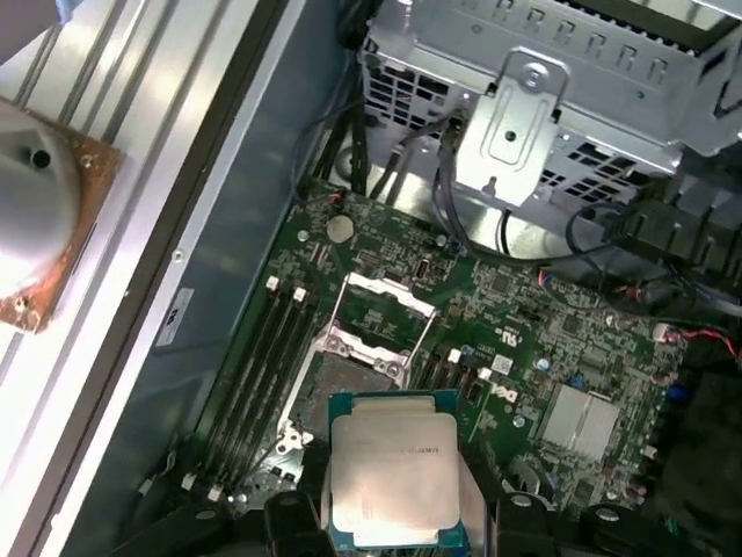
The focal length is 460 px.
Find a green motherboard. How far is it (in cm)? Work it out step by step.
Location: (558, 382)
Edges: (242, 320), (629, 480)
Size in the image = sqrt((629 - 242)^2 + (480 - 320)^2) = 419 px
Actual size ≈ 29.8 cm
Distance = focal length * actual size / size in the image = 460 * 29.8 / 419 = 32.7 cm
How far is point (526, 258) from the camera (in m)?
0.348
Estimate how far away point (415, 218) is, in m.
0.338
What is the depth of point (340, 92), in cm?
33.9
